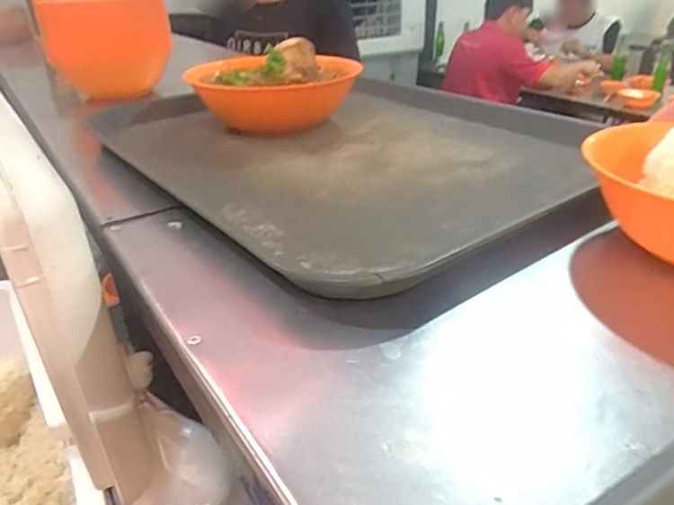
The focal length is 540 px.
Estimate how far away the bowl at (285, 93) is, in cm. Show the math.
Edges: (208, 109), (362, 65)
Physical size ≈ 15.6 cm
Apparent size = sqrt((362 - 208)^2 + (109 - 65)^2) = 160 px
Depth = focal length * physical size / apparent size = 540 * 15.6 / 160 = 52.6 cm
